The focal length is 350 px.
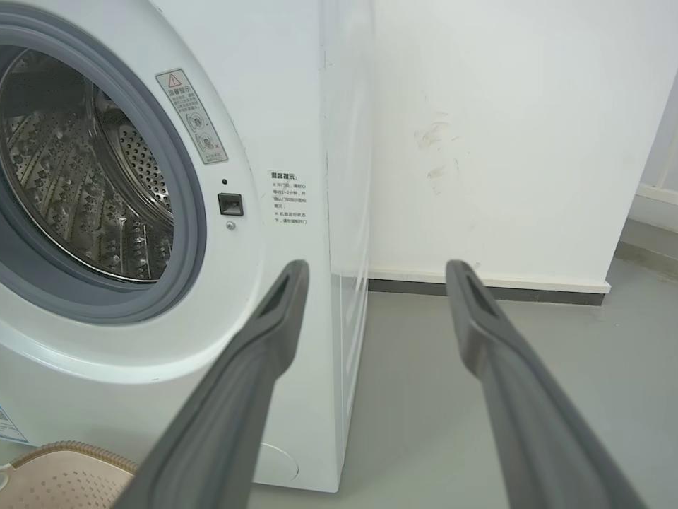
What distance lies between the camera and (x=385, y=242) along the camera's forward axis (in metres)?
1.013

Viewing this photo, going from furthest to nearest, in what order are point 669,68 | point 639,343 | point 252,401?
point 639,343, point 669,68, point 252,401

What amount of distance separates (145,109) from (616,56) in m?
0.931

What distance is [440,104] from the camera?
2.695 ft

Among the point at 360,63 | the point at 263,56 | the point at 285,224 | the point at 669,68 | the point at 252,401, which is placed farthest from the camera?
the point at 669,68

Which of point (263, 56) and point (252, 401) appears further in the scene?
point (263, 56)

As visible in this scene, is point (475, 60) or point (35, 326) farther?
point (475, 60)

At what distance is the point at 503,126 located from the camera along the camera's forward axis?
2.657 ft

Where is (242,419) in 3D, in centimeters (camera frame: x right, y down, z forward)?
(-1.9, 3.2, 7.0)

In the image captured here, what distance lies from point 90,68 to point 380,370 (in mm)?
715

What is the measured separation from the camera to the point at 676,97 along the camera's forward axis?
1.055 m

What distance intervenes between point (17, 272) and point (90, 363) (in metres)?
0.147

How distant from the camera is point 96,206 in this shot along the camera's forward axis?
711 mm

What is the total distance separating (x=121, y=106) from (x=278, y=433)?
42.5 cm

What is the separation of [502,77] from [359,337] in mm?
679

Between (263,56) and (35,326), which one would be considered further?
(35,326)

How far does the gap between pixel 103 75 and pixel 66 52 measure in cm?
3.7

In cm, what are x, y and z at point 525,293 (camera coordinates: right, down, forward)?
(54.7, 11.5, 97.4)

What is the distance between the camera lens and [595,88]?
28.86 inches

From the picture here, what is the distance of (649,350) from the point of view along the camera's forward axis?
774mm

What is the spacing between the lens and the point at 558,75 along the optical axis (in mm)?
739

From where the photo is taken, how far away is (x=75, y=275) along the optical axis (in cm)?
52.5

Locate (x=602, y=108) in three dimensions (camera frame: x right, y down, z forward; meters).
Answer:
(0.620, -0.345, 0.746)
